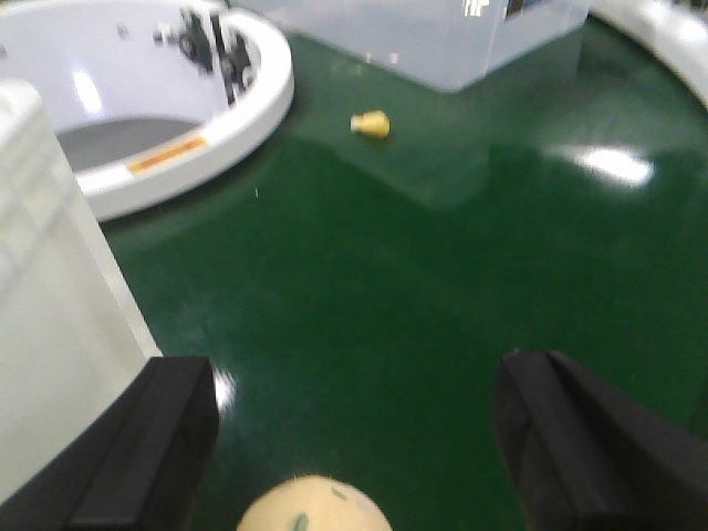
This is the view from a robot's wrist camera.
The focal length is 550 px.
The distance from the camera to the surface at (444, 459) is 0.352 m.
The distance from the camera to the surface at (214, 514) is 0.335 m.
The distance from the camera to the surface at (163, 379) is 0.105 m.
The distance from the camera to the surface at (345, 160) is 0.606 m.
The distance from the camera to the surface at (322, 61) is 0.797 m.
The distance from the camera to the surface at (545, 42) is 0.807 m.
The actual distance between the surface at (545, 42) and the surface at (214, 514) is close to 0.754 m.
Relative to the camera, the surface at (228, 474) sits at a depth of 0.353 m.
